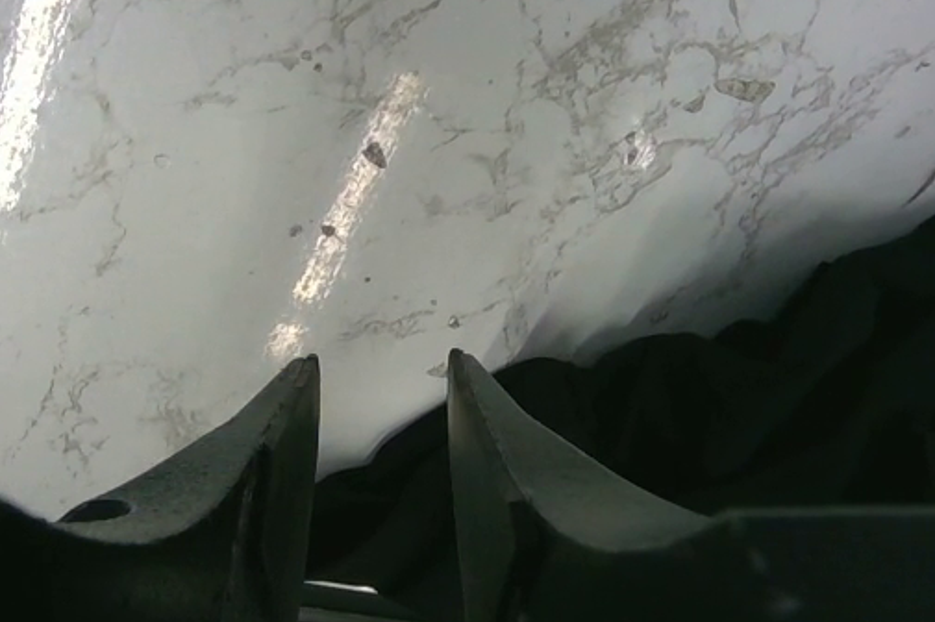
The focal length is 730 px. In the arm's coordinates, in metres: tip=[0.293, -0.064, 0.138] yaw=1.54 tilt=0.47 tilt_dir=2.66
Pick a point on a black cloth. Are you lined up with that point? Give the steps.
Black cloth: pixel (824, 404)
Spot straight below the gripper: (305, 176)
Gap right in the picture ≈ 0.195 m
Gap up in the picture ≈ -0.088 m
Picture right, in the arm's axes = (cos(yaw), sin(yaw)) = (cos(1.54), sin(1.54)) = (0.031, 1.000)
Picture up, in the arm's axes = (-sin(yaw), cos(yaw)) = (-1.000, 0.031)
Move = gap right × picture right + gap up × picture up = 0.195 × (0.031, 1.000) + (-0.088) × (-1.000, 0.031) = (0.094, 0.192) m
Goal = tip + move = (0.293, -0.064) + (0.094, 0.192) = (0.387, 0.128) m
Length of the move = √(0.094² + 0.192²) = 0.214 m
Lined up (within 0.02 m)? 0.214 ≥ 0.02, so no
